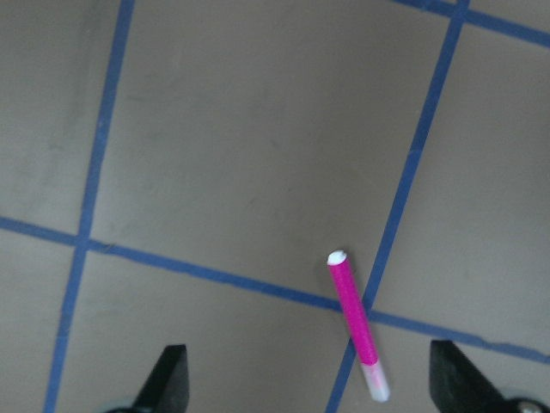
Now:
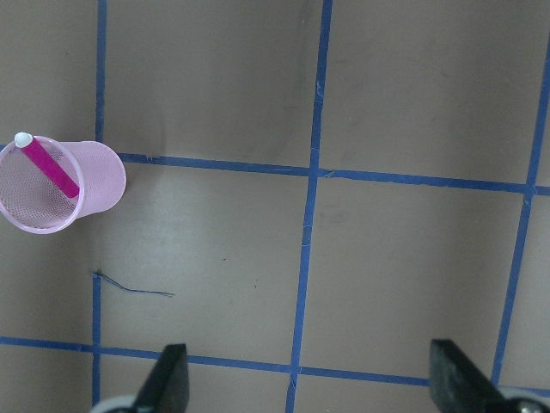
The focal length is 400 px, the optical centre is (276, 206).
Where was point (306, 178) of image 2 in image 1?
[72, 249]
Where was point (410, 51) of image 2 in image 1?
[232, 103]
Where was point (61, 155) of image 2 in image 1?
out of view
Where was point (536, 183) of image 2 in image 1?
[375, 306]
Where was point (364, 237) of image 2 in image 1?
[143, 339]
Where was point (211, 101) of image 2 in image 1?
out of view
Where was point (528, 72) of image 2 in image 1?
[386, 163]
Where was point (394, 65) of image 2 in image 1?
[208, 119]
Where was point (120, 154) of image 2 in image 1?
out of view
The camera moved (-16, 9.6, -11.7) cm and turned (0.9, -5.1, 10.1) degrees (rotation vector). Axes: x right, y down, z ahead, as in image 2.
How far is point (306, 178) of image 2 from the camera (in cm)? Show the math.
Same point in image 1: (72, 249)
Lens distortion: small
With the camera's turn undone = (72, 249) rotated by (-0.9, 5.1, -10.1) degrees = (125, 284)
Parallax in x = 125 − 306 = -181 px
Pixels from centre = 125 − 276 = -151 px
Depth = (focal length × move right − pixels from centre × move ahead) ÷ parallax = (400 × (-16) − (-151) × (-11.7)) ÷ (-181) = (-6400 − 1766.7) ÷ (-181) = -8166.7 ÷ (-181) = 45.1 cm
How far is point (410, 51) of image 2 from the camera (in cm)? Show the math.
Same point in image 1: (232, 103)
Lens distortion: small
With the camera's turn undone = (232, 103) rotated by (-0.9, 5.1, -10.1) degrees = (251, 116)
Parallax in x = 251 − 410 = -159 px
Pixels from centre = 251 − 276 = -25 px
Depth = (focal length × move right − pixels from centre × move ahead) ÷ parallax = (400 × (-16) − (-25) × (-11.7)) ÷ (-159) = (-6400 − 292.5) ÷ (-159) = -6692.5 ÷ (-159) = 42.1 cm
